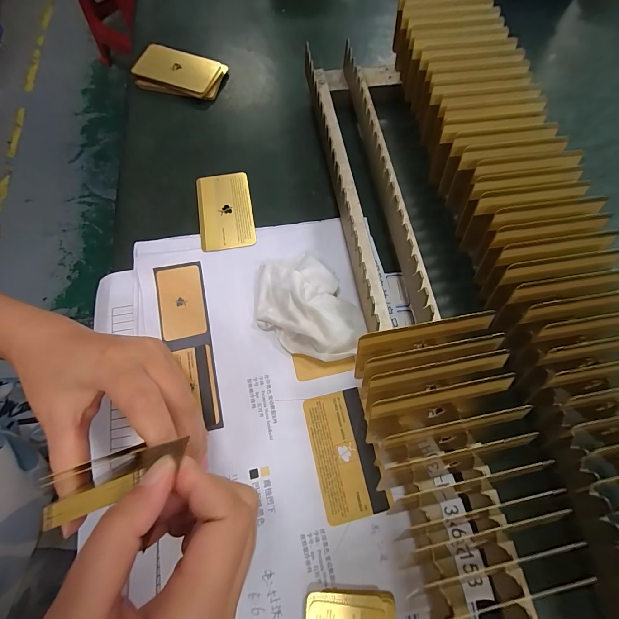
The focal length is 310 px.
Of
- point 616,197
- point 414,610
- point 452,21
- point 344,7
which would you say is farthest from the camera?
point 344,7

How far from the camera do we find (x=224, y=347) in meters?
0.254

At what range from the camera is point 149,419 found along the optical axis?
157 mm

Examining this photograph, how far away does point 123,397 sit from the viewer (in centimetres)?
16.0

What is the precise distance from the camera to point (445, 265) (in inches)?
11.16

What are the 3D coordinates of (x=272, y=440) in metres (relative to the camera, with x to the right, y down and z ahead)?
(-0.028, 0.098, 0.230)

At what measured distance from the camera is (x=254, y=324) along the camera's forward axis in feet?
0.847

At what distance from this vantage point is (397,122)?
33.8 centimetres

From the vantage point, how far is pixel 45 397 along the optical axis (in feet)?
0.597

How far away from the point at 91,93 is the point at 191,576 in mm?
1845

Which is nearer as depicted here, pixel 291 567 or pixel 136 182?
pixel 291 567

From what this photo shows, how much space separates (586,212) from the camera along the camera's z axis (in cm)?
22.1

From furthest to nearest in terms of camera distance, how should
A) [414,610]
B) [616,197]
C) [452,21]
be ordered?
1. [616,197]
2. [452,21]
3. [414,610]

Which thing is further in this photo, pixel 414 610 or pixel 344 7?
pixel 344 7

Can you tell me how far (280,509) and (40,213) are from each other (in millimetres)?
1414

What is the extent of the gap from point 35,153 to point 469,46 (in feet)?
5.288

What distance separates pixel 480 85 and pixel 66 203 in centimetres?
139.8

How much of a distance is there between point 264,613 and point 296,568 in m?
0.031

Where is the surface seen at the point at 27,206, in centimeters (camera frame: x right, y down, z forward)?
(-104.8, -38.3, 113.9)

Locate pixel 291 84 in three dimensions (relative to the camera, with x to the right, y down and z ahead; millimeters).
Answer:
(-21, -261, 355)

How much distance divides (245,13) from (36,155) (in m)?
1.318

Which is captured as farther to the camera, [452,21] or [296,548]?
[452,21]

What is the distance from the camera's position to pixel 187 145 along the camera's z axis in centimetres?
32.5
